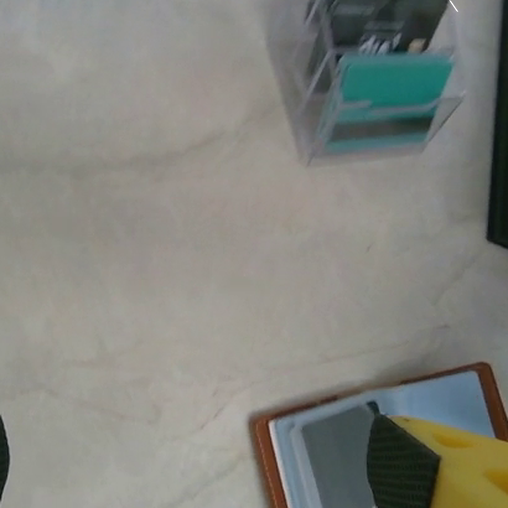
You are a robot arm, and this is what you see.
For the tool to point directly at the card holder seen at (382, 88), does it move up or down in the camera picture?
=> up
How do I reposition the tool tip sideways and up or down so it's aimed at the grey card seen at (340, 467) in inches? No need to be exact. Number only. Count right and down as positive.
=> (3, 6)
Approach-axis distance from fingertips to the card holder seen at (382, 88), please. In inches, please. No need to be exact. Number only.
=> 10
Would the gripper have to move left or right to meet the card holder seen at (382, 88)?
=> right
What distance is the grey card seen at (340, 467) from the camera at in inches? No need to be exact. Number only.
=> 10
